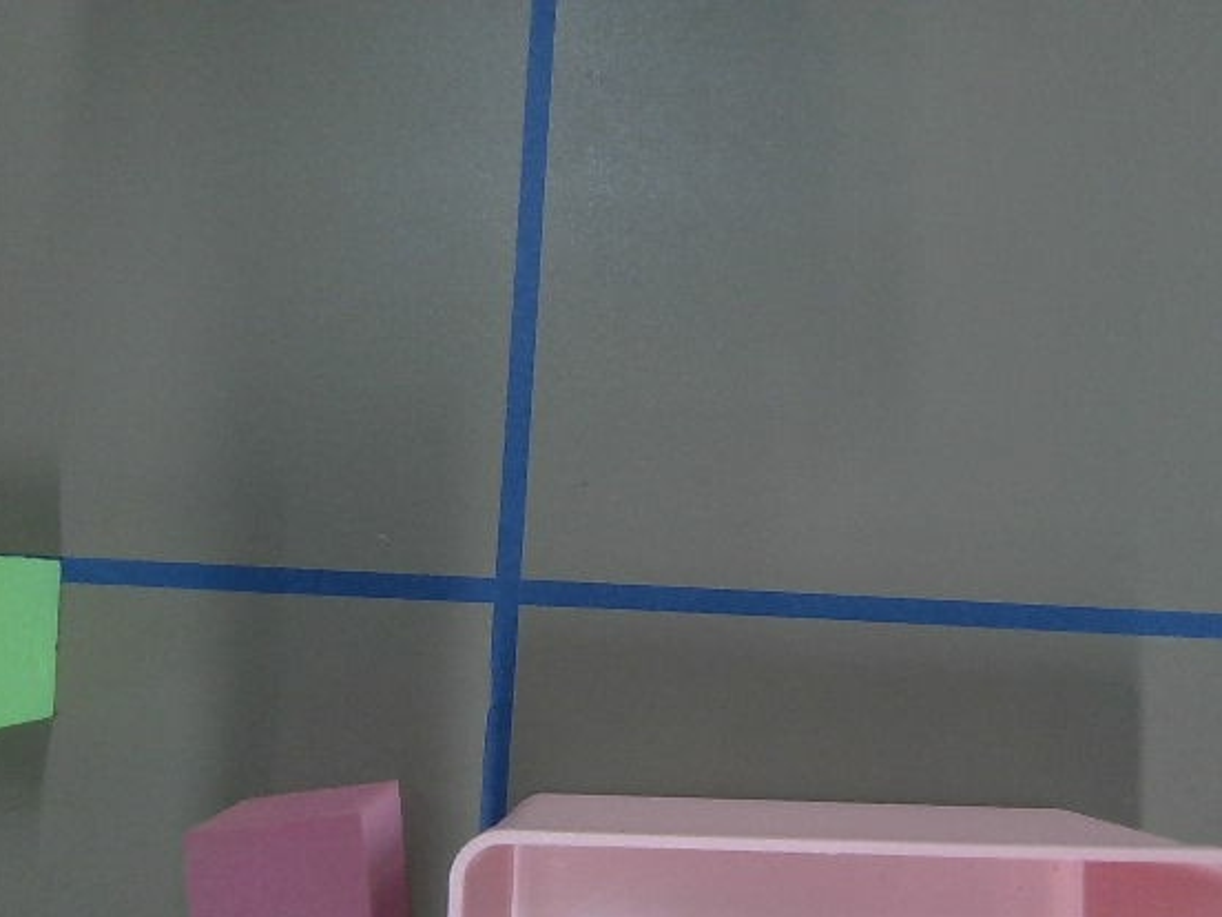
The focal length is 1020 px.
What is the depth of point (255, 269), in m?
0.412
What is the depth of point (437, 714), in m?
0.405
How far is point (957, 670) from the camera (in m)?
0.413
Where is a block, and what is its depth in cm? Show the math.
Position in the image: (297, 876)
Opposite edges: (189, 909), (407, 887)
Apparent size = √((407 − 189)² + (909 − 887)²) = 219 px
True size ≈ 7.8 cm
Depth = focal length × true size / apparent size = 1020 × 7.8 / 219 = 36.3 cm
